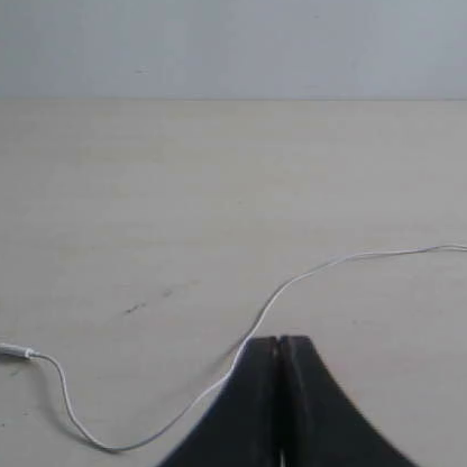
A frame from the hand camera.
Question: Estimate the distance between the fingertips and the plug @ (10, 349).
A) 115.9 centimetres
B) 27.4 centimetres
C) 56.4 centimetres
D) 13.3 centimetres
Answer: B

